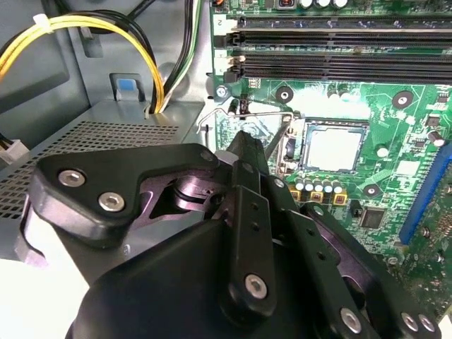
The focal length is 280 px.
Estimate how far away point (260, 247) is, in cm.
7.6
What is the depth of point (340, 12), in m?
0.158
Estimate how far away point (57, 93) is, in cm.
20.0
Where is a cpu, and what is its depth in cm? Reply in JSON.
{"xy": [332, 150], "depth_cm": 20.2}
